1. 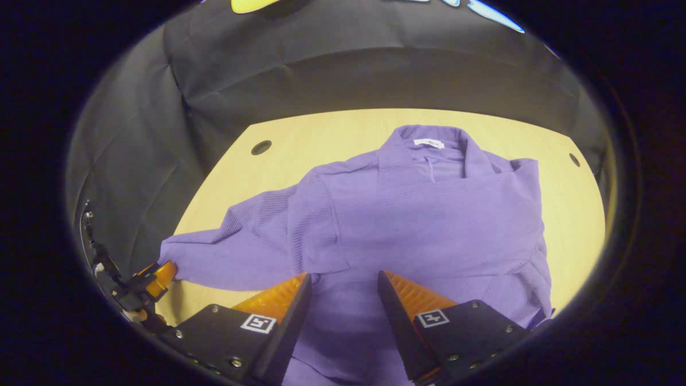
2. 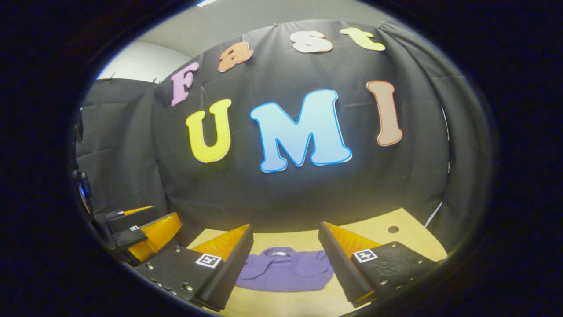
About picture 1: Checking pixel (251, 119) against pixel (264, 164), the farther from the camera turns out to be pixel (251, 119).
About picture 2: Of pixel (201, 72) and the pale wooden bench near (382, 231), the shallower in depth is the pale wooden bench near (382, 231).
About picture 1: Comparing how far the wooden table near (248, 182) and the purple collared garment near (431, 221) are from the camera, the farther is the wooden table.
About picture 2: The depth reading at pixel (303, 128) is 21.0 inches.
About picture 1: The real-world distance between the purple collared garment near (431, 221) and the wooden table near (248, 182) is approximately 13.4 inches.
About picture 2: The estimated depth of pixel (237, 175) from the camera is 24.6 inches.
